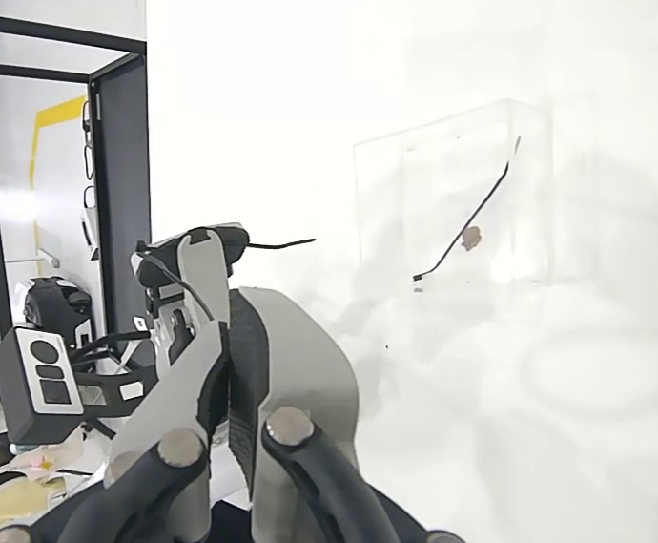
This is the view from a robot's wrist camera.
Which of the two, the spot at <544, 461> or the spot at <310, 408>, is further from the camera? Answer in JSON.
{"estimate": "spot at <544, 461>"}
What's the distance from my viewpoint to the spot at <11, 106> in cm? Round it. Answer in JSON.
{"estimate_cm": 326}
I want to know how far the spot at <35, 156> is from the camera. I need it in cm. Round it. Answer in JSON.
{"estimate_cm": 299}
Which object has the greater depth, the spot at <126, 463> or the spot at <229, 407>? Answer in JSON.
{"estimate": "spot at <229, 407>"}
Find the distance between the spot at <587, 18> and the camera. I need it in cm. Round it. Answer in JSON.
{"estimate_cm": 24}
Please determine how far apart the spot at <126, 463> and the spot at <35, 156> are. I need it in cm. Round it. Answer in JSON.
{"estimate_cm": 368}
How far apart are the spot at <544, 461> and the spot at <587, 18> in real space, point to point in cm? Round it. Answer in JSON.
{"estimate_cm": 23}
